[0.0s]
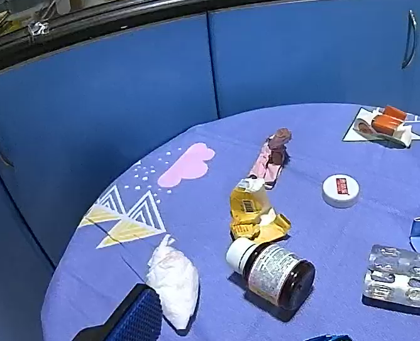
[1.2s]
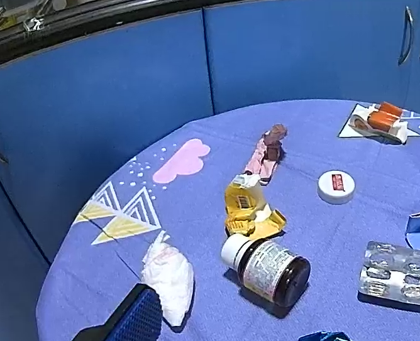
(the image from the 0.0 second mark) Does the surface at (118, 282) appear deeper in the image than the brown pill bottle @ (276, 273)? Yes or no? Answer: Yes.
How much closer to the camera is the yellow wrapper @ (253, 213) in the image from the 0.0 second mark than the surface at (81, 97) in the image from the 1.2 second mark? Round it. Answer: 15 centimetres.
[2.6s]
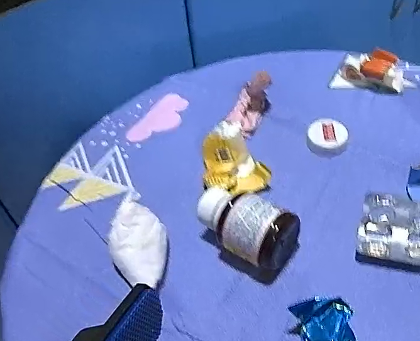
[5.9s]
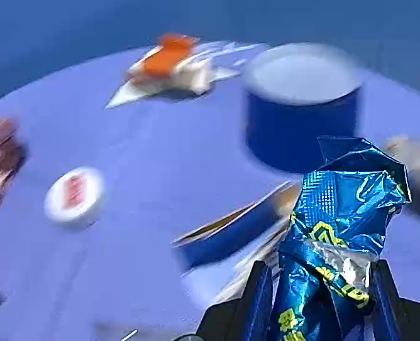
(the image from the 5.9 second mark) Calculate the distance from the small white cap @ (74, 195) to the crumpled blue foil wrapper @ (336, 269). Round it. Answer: About 18 centimetres.
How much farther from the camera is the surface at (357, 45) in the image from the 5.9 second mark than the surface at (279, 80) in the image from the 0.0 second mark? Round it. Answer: 13 centimetres.
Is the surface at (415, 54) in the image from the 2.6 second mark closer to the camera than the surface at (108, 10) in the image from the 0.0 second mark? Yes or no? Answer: No.
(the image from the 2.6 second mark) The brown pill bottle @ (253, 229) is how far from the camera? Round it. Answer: About 25 centimetres.
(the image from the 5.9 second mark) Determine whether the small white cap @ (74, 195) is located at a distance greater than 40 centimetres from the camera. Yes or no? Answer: No.
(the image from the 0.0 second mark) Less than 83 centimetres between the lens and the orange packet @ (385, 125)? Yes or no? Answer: Yes.
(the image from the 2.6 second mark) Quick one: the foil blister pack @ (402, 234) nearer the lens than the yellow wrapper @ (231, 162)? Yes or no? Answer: Yes.
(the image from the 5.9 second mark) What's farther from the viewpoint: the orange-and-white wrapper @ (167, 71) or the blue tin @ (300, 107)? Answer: The orange-and-white wrapper.
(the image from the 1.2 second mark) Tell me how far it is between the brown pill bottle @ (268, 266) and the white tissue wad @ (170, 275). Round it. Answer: About 8 centimetres.
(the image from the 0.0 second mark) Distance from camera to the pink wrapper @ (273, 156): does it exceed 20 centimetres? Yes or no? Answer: Yes.
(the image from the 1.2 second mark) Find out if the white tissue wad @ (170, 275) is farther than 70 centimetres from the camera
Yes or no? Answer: No.
